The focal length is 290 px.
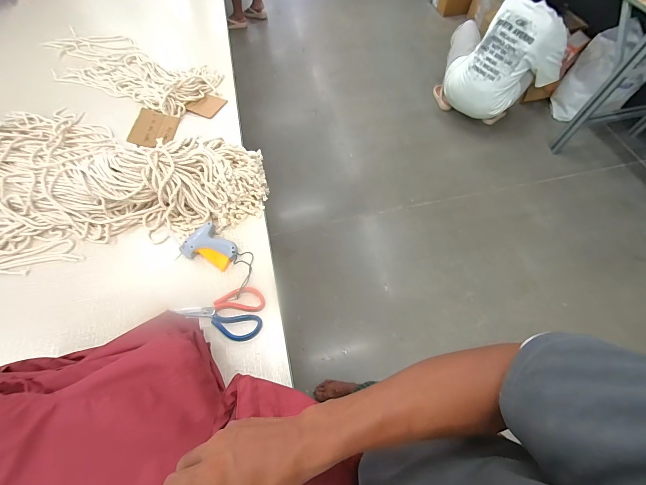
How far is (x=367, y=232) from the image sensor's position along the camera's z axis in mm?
1551

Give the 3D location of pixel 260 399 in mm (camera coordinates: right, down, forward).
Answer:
(-82, 203, 375)

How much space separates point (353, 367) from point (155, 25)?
2.27 meters

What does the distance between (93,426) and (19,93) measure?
168.1cm

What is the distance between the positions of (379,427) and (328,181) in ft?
5.17

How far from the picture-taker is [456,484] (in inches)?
9.01

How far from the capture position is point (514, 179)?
176.6 centimetres

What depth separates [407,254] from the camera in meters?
1.51

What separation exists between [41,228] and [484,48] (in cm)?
206.6

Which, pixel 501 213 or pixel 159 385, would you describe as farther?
pixel 501 213

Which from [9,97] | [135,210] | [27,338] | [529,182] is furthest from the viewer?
[529,182]

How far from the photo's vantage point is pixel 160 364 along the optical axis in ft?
1.44

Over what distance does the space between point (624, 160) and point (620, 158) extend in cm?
2.4

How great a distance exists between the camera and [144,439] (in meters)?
0.41

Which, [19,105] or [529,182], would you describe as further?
[529,182]

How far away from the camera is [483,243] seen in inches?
59.62

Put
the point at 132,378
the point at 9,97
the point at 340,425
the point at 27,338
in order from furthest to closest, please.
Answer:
the point at 9,97 > the point at 27,338 > the point at 132,378 > the point at 340,425

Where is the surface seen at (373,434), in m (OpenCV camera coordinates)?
(0.045, 0.172, 0.259)

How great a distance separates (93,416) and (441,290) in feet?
4.51

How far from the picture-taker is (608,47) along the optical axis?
163.9cm

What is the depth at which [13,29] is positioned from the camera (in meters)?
1.25

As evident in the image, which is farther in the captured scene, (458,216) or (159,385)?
(458,216)

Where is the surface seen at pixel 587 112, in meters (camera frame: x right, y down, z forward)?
(1.515, -0.745, 1.656)
